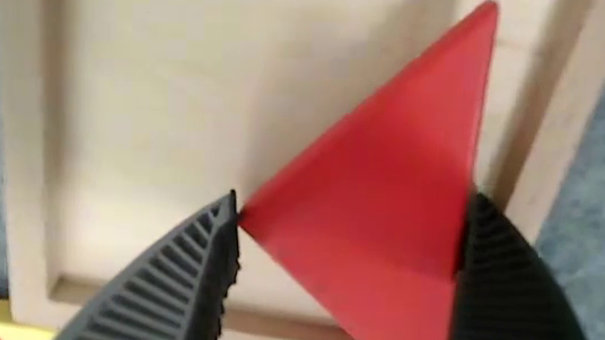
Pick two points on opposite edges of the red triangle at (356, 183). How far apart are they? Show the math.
True span ≈ 3.8 cm
Edges: (281, 171), (466, 201)
Span in pixels = √((466 - 281)² + (201 - 171)²) = 187 px
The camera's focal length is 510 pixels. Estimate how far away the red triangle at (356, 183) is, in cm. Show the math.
Distance from the camera = focal length · true span / span in pixels = 510 · 3.8 / 187 = 10.4 cm
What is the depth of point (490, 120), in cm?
10.9
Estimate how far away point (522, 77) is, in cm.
10.3
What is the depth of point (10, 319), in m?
0.13
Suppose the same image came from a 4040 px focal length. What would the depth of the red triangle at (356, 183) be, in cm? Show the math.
Distance from the camera = focal length · true span / span in pixels = 4040 · 3.8 / 187 = 82.1 cm
